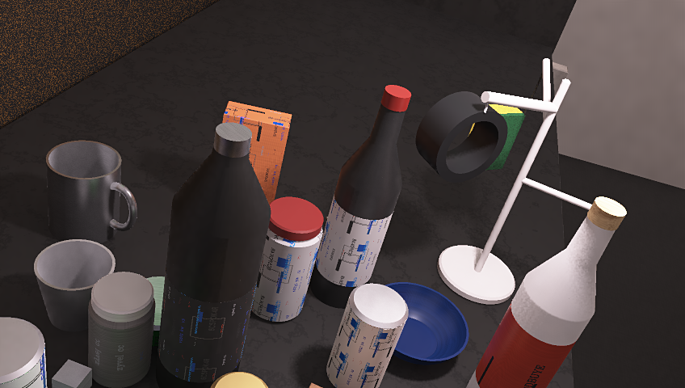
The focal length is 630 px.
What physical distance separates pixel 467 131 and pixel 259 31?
56.9cm

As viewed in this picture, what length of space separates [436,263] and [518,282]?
130 millimetres

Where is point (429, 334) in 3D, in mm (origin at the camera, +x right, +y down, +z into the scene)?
(113, 183, 819)

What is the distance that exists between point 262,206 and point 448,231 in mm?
534

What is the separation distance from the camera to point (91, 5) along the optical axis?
1171 mm

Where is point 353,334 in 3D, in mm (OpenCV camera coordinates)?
(12, 149, 666)

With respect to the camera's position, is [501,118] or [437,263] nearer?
[501,118]

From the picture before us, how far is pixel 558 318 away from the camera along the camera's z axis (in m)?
0.620

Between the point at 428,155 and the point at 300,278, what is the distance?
214 mm

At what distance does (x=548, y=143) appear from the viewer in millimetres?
1394

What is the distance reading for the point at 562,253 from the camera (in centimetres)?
62.7

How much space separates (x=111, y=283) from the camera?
61.7 centimetres

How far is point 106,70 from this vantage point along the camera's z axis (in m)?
1.200

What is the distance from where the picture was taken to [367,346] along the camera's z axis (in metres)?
0.664

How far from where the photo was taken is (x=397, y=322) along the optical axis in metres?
0.655

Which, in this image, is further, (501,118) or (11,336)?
(501,118)

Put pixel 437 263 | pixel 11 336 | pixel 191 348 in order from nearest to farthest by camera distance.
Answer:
pixel 11 336
pixel 191 348
pixel 437 263
